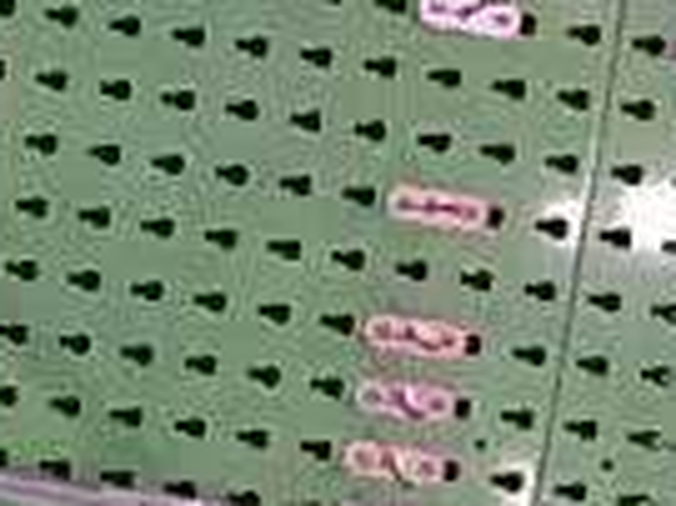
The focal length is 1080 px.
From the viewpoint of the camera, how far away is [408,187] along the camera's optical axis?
2.733ft

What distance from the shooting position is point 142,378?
0.83 meters

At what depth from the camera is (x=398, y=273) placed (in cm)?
84.0

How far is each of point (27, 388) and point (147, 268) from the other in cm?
13.3

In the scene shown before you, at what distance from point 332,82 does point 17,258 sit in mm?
278

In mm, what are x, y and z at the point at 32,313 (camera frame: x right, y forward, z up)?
(-238, 827, -47)

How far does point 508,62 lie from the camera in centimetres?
83.2

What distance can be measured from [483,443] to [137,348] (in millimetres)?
279

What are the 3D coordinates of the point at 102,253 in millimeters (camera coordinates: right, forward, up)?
(-183, 827, 0)

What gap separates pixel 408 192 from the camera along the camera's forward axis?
833mm

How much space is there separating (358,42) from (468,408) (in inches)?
11.60

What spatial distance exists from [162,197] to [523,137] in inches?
11.01

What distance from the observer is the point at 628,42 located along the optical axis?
83.5cm

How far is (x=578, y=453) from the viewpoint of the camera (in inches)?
33.21

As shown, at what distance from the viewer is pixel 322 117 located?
82.8 centimetres

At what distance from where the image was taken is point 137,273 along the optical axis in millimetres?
828

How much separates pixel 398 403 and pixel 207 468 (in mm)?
156

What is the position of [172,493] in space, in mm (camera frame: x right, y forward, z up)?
(-130, 838, -188)
